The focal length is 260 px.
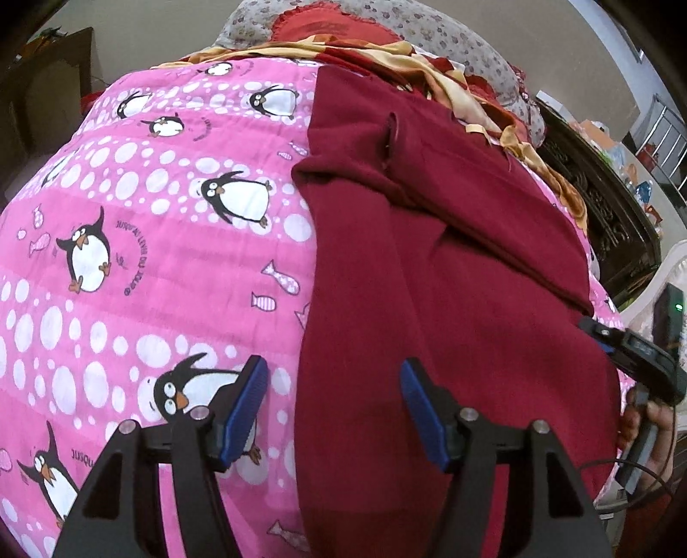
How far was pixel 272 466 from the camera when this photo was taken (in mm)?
100

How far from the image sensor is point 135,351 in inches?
4.00

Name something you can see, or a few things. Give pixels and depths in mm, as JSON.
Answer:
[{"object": "pink blanket", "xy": [150, 241], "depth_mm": 129}, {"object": "red cloth", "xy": [451, 279], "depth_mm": 172}]

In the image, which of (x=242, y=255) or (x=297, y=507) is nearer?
(x=297, y=507)

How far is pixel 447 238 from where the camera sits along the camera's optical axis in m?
0.198

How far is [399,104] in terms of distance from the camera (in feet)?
0.679

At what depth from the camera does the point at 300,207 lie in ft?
0.589

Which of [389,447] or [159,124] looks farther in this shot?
[159,124]

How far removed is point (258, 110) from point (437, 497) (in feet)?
1.105

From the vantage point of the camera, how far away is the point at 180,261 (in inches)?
5.18

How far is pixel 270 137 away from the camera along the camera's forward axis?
205mm

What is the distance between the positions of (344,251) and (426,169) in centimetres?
11.0

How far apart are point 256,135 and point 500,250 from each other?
244mm

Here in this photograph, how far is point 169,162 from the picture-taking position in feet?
0.501

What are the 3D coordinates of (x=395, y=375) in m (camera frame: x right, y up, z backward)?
(0.031, -0.040, -0.121)

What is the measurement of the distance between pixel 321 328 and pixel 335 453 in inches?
2.43

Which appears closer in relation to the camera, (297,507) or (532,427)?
(532,427)

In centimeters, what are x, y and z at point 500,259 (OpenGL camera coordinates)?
(15.7, 3.2, -20.8)
